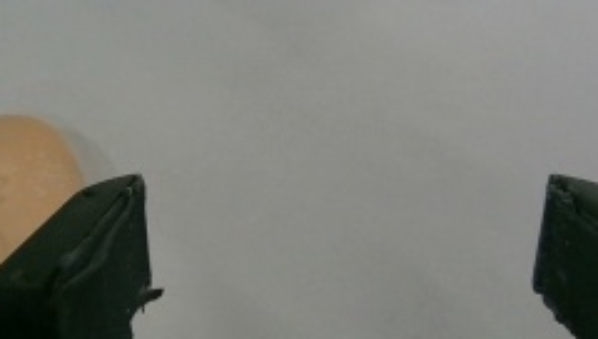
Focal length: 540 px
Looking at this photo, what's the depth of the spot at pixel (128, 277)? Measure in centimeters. 8.5 centimeters
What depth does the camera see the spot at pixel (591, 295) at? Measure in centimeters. 8.2 centimeters
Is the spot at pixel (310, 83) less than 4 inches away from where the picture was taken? nope
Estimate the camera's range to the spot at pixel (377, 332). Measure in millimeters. 188 millimeters
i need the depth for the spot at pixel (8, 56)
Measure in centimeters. 23.7 centimeters
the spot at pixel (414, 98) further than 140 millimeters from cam yep
